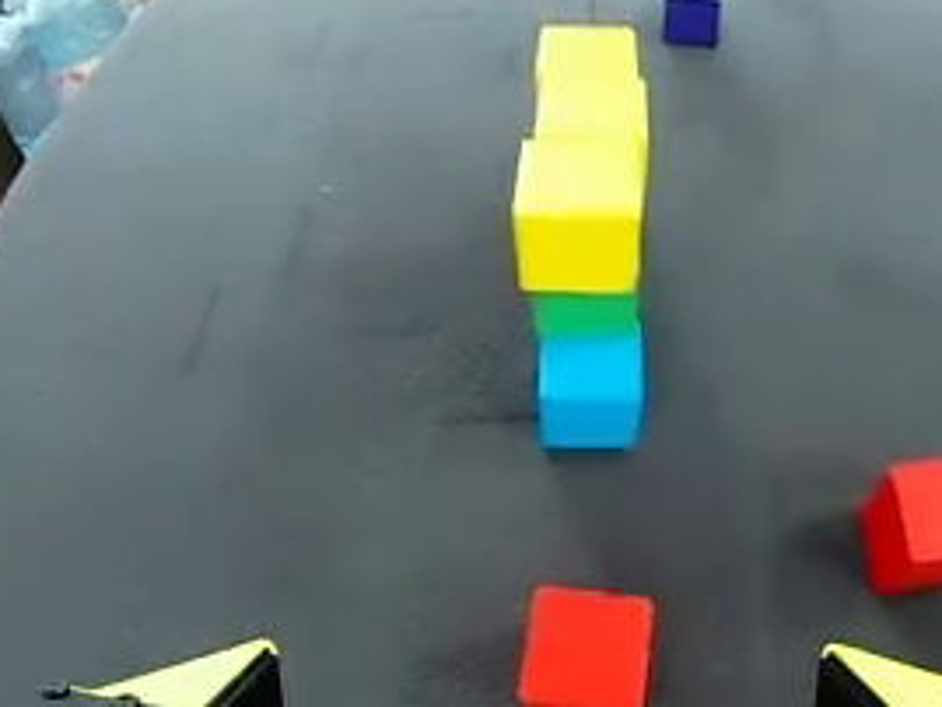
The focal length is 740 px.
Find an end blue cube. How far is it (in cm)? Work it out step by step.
Position in the image: (593, 372)
Endpoints: (591, 337), (591, 449)
Apparent size = 449 - 337 = 112 px
Physical size: about 3.6 cm
Depth = focal length * physical size / apparent size = 740 * 3.6 / 112 = 23.8 cm
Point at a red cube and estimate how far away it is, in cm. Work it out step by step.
Position in the image: (586, 670)
Endpoints: (527, 651), (645, 664)
Apparent size = sqrt((645 - 527)^2 + (664 - 651)^2) = 119 px
Physical size: about 3.0 cm
Depth = focal length * physical size / apparent size = 740 * 3.0 / 119 = 18.7 cm
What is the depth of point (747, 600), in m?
0.21
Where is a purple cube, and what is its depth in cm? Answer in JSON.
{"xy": [695, 1], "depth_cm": 34.3}
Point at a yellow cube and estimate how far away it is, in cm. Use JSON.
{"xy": [576, 204], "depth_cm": 17.5}
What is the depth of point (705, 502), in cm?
22.8
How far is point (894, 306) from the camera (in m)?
0.27
